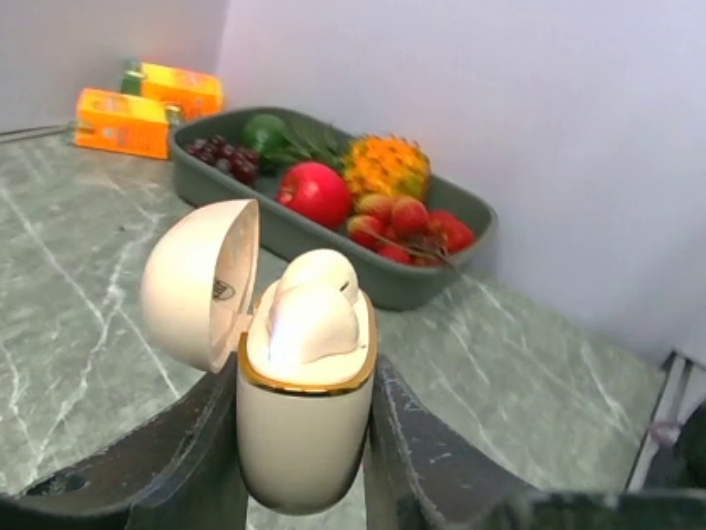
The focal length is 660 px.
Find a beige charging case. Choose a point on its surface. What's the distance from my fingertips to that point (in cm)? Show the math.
Where the fingertips would meet: at (312, 366), depth ≈ 14.9 cm
Beige charging case: at (304, 346), depth ≈ 10.3 cm
Forward = object depth - fingertip depth = 10.3 - 14.9 = -4.6 cm
Right of the fingertips ≈ 0.1 cm
Down from the fingertips ≈ -0.9 cm
Total distance = √(forward² + right² + down²) = √((-4.6)² + 0.1² + (-0.9)²) = 4.7 cm
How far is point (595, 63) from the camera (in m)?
0.69
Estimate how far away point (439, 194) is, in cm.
81.5
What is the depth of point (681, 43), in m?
0.64
